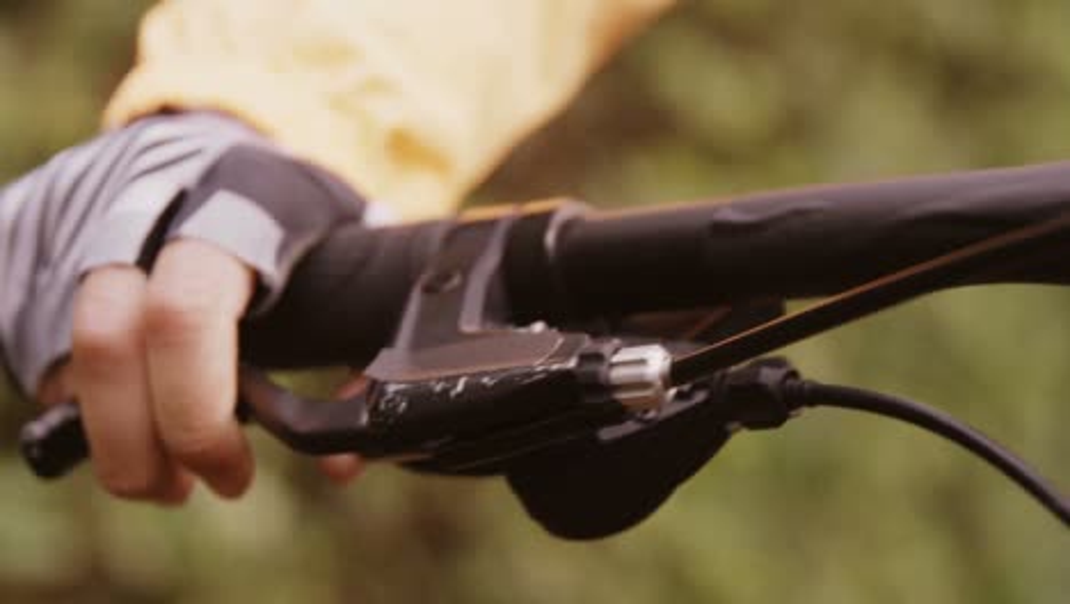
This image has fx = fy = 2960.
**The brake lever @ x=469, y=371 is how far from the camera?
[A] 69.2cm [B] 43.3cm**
[A] 69.2cm

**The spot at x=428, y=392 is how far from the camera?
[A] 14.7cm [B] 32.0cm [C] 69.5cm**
[C] 69.5cm

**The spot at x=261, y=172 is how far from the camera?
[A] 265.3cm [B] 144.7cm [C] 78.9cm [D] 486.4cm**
[C] 78.9cm

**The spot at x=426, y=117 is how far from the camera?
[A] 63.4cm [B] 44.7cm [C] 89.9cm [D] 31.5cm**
[C] 89.9cm

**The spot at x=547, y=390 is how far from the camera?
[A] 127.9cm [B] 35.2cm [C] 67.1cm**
[C] 67.1cm

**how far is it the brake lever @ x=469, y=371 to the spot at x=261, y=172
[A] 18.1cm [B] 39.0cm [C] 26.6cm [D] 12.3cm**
[D] 12.3cm

